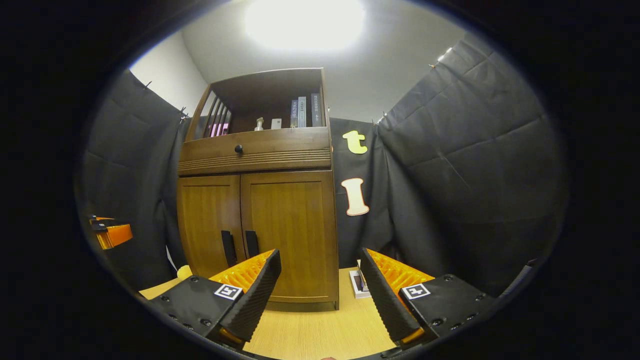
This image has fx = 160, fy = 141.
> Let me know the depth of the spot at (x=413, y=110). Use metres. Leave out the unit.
0.856
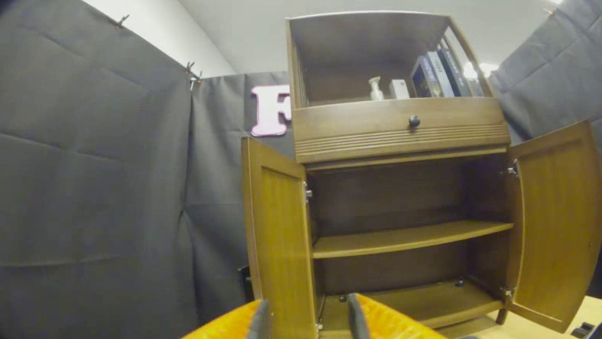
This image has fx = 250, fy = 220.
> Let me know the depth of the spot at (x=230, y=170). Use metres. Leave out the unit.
1.183
